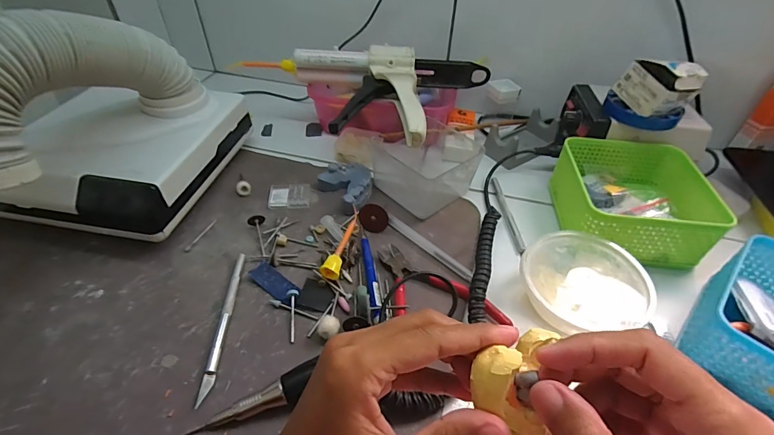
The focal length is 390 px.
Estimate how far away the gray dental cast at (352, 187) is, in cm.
43.9
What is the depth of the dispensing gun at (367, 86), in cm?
46.9
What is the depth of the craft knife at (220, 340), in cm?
32.3
